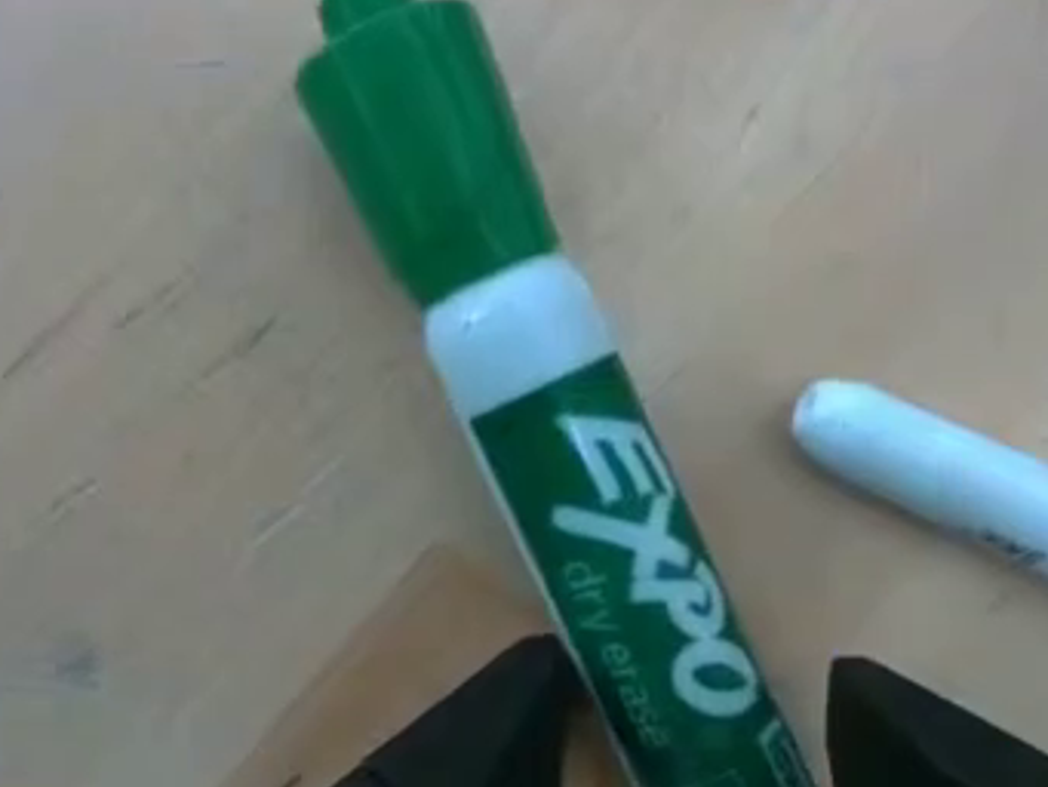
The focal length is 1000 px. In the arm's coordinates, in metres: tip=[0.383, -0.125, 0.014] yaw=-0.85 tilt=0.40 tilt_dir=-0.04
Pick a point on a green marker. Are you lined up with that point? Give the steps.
Green marker: at (567, 561)
Where the gripper would land: (694, 696)
Offset right in the image ≈ -0.018 m
Offset up in the image ≈ 0.017 m
Image right, in the arm's axes = (cos(yaw), sin(yaw)) = (cos(-0.85), sin(-0.85)) = (0.660, -0.751)
Image up, in the arm's axes = (-sin(yaw), cos(yaw)) = (0.751, 0.660)
Move = offset right * image right + offset up * image up = -0.018 * (0.660, -0.751) + 0.017 * (0.751, 0.660) = (0.001, 0.025) m
Target = tip + move = (0.383, -0.125) + (0.001, 0.025) = (0.384, -0.100) m
Length of the move = sqrt(0.001^2 + 0.025^2) = 0.025 m
Lined up (within 0.02 m)? 0.025 >= 0.02, so no
